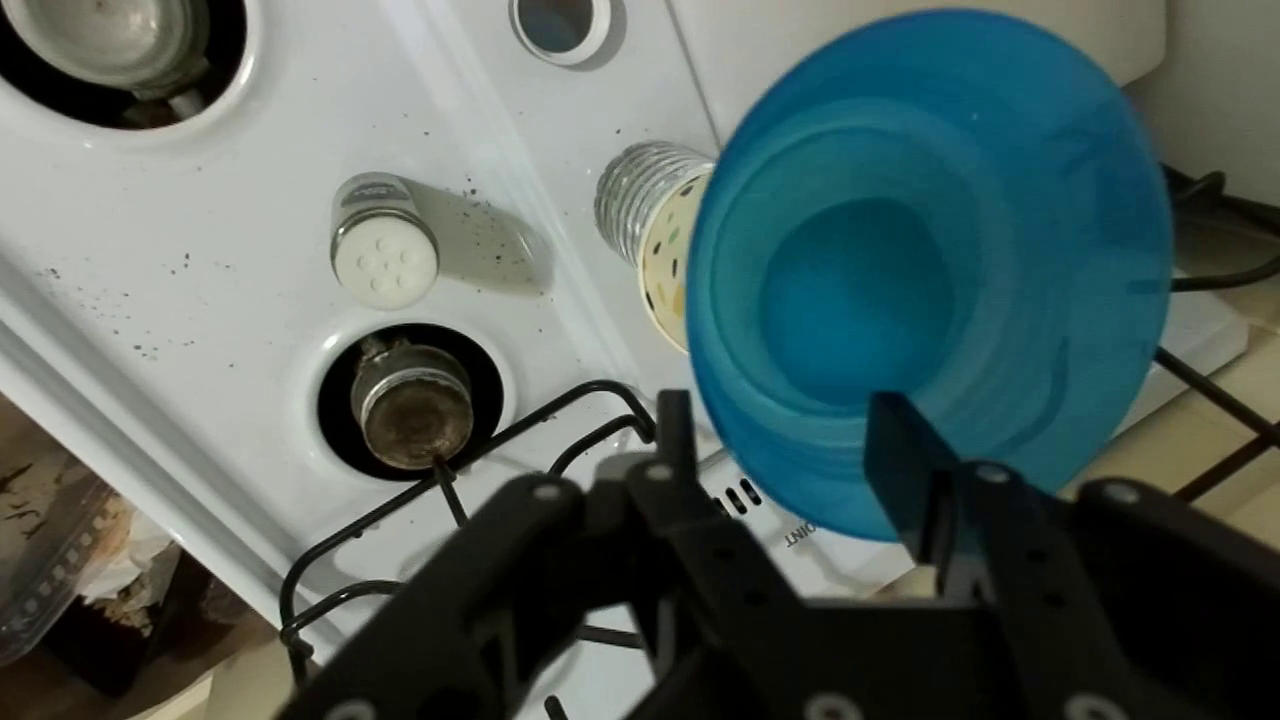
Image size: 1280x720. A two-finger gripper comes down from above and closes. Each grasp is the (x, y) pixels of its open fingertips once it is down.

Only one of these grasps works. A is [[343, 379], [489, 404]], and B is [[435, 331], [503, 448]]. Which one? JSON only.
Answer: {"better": "A", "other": "slips"}

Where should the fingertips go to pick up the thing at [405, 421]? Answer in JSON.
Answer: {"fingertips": [[339, 402], [481, 425]]}

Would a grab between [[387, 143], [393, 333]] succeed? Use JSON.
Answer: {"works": true}

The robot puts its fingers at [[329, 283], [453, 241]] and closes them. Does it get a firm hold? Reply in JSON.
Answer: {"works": true}

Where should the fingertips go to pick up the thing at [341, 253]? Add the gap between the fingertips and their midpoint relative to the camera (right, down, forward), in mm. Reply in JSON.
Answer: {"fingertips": [[308, 254], [456, 232]], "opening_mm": 62, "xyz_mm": [-113, -52, 318]}

